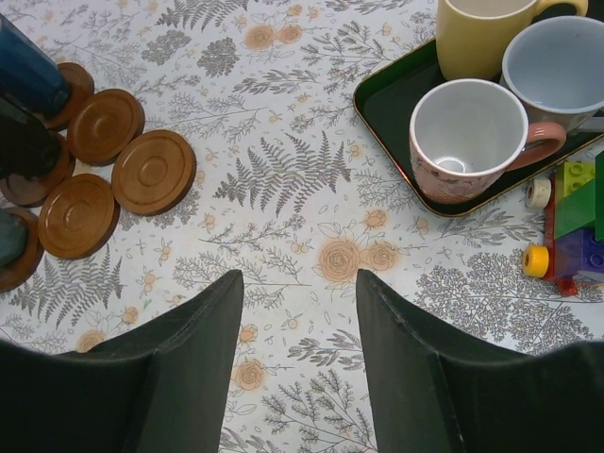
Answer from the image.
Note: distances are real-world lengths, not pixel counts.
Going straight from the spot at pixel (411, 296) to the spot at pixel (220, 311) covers 10.7 inches.
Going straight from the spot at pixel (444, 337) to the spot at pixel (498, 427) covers 1.3 inches.
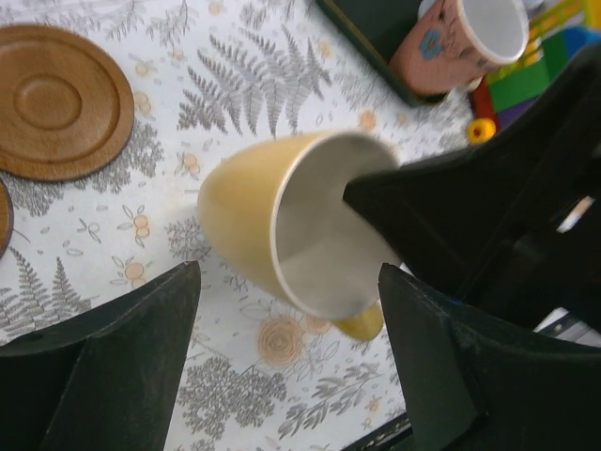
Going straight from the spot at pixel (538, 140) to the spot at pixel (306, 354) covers 10.0 inches.
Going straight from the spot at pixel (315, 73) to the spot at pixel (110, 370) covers 13.0 inches.
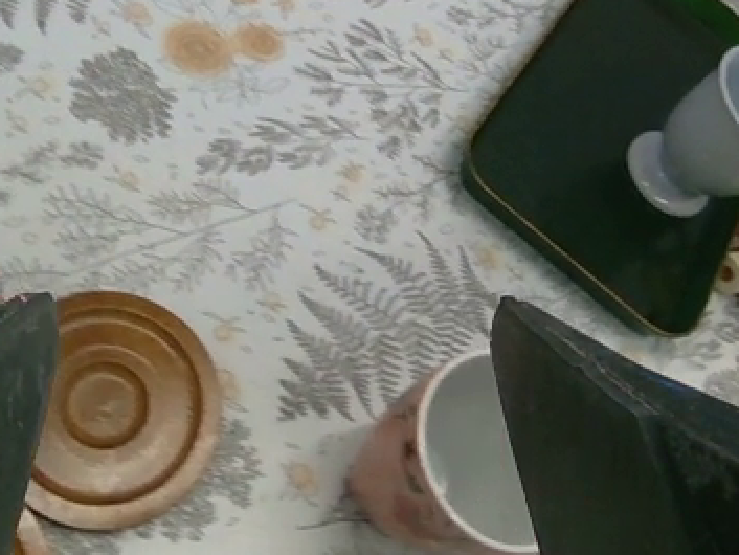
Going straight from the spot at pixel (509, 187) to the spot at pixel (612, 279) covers 3.4 inches.
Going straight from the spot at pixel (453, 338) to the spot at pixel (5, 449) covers 14.4 inches.
